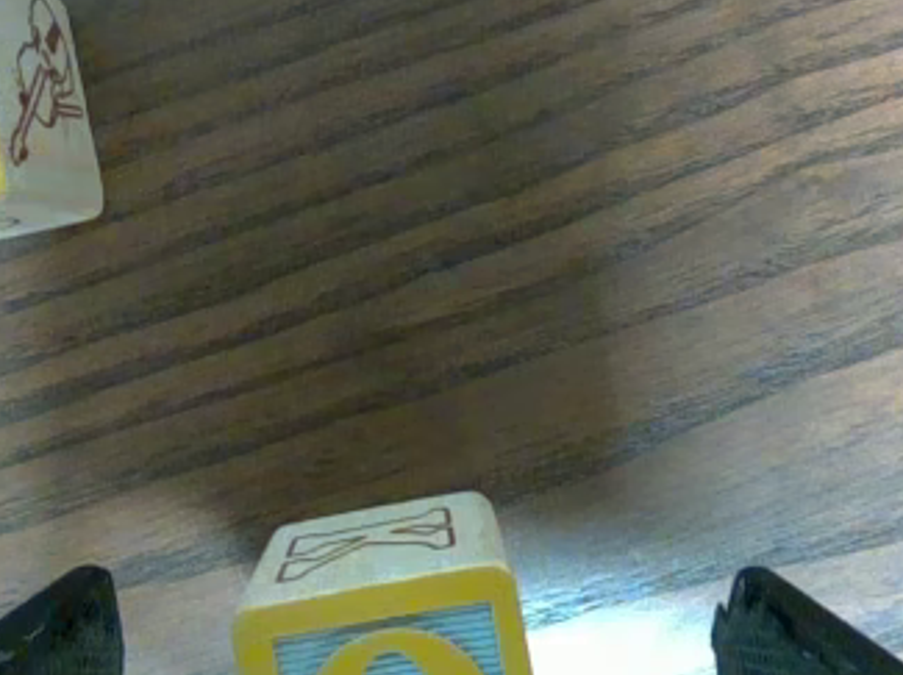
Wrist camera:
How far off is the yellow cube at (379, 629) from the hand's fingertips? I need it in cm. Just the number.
0.5
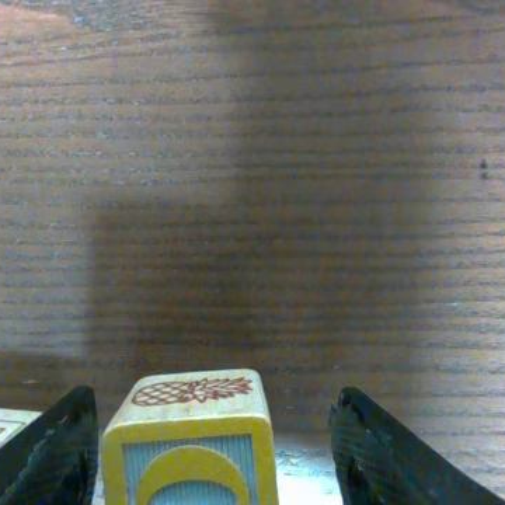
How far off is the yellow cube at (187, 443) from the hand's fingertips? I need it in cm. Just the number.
1.9
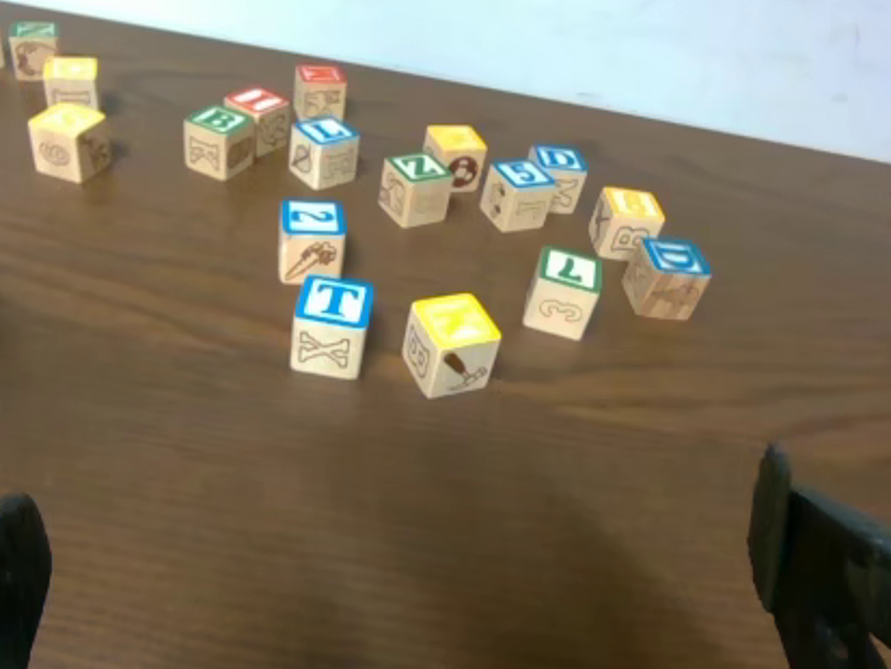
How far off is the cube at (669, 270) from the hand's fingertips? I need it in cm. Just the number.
29.1
